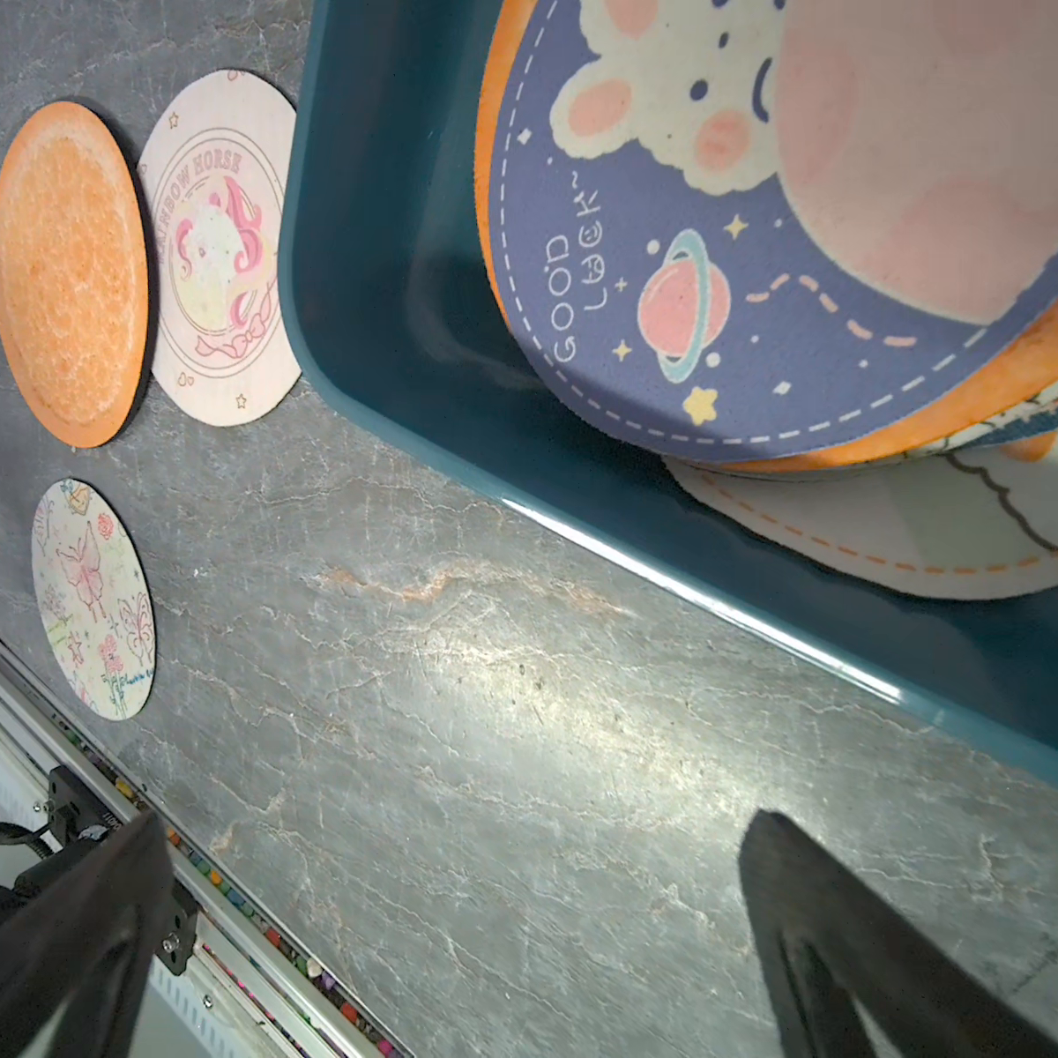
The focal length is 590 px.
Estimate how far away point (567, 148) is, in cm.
20.3
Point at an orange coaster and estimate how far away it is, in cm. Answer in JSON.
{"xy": [70, 266], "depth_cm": 41.0}
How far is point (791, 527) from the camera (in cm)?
19.0
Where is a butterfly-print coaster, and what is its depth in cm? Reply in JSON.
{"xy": [87, 575], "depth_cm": 46.6}
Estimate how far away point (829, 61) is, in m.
0.16
